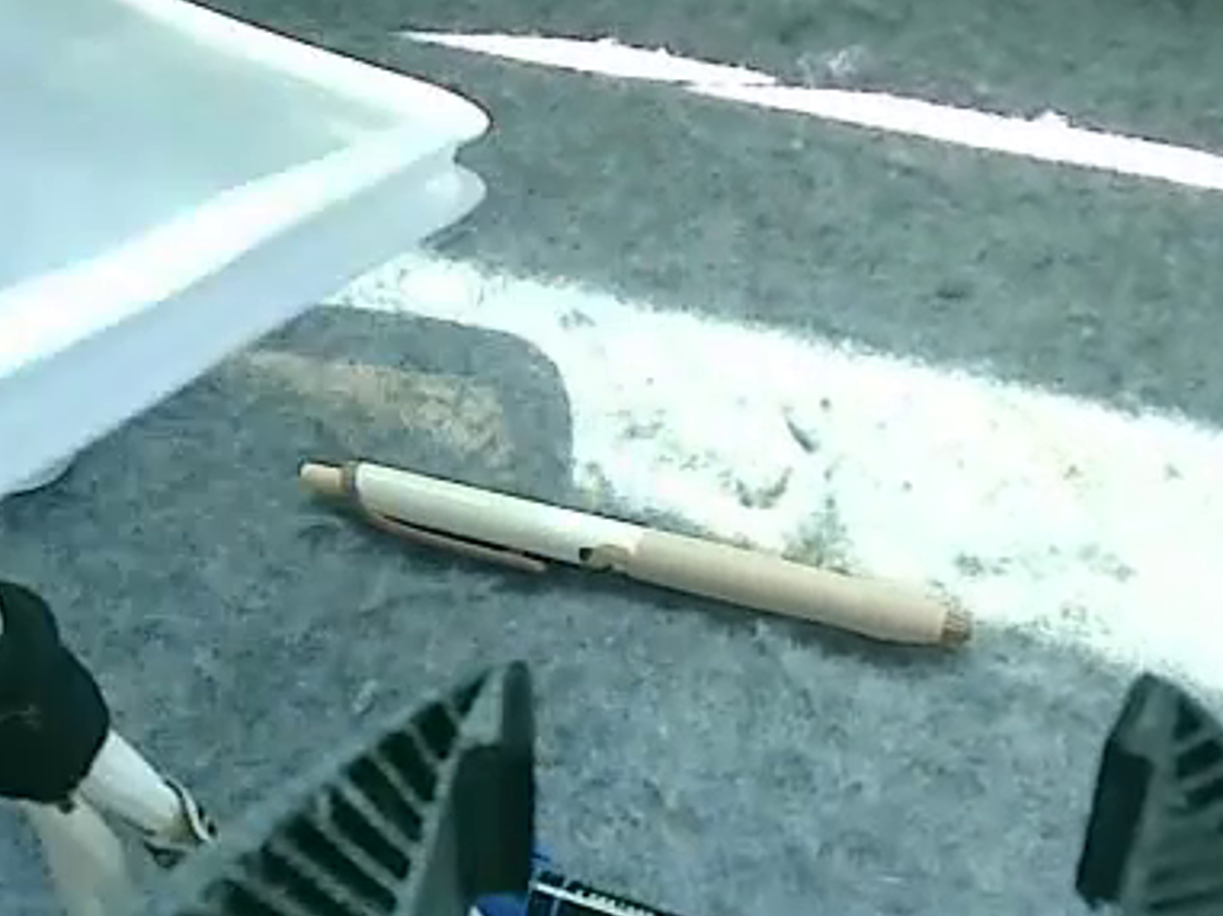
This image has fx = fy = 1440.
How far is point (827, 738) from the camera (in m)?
0.278
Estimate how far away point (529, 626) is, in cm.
29.7
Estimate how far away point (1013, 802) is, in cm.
26.8
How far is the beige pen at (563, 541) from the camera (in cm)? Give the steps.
True size ≈ 14.4 cm
Endpoints: (302, 483), (967, 633)
Size in pixels = √((967 - 302)² + (633 - 483)²) = 682 px
Depth = focal length × true size / size in pixels = 1440 × 14.4 / 682 = 30.4 cm
